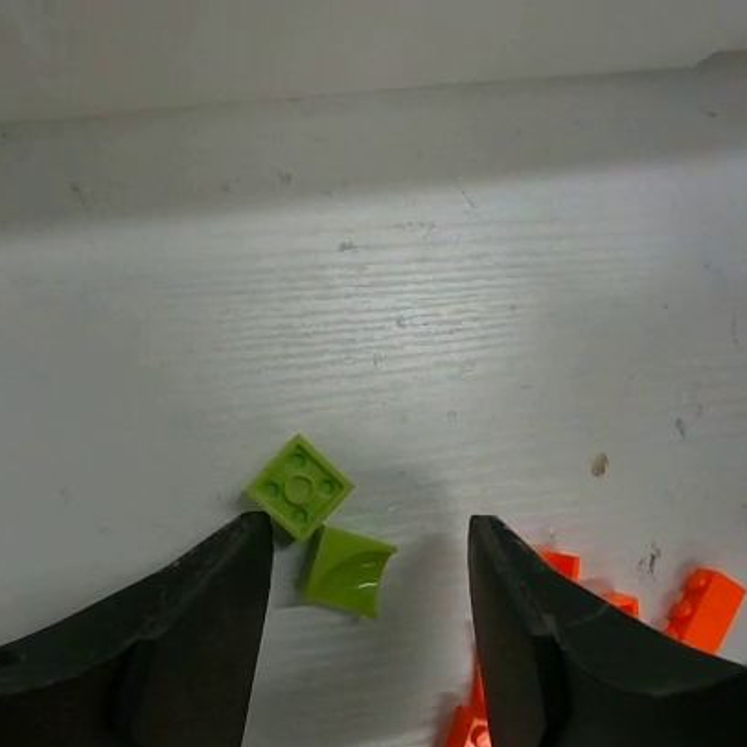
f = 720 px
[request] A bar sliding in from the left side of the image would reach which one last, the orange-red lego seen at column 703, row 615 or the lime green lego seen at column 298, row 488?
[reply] the orange-red lego
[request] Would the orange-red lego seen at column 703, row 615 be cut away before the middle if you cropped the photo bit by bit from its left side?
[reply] no
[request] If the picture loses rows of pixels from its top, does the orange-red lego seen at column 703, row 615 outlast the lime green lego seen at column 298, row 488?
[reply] yes
